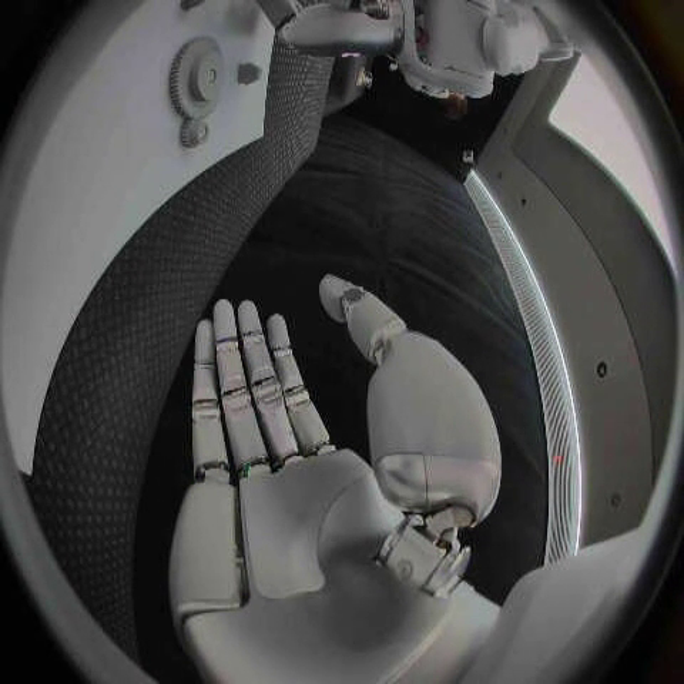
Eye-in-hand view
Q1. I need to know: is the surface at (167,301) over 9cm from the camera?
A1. Yes.

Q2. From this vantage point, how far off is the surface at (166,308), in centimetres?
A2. Close to 15.9cm.

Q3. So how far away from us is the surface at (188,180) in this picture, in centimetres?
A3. It's about 13.4cm away.

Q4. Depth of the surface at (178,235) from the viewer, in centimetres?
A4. Around 15.0cm.

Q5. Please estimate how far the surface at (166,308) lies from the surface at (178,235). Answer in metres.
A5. It's about 0.064m.

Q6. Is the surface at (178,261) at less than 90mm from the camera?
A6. No.

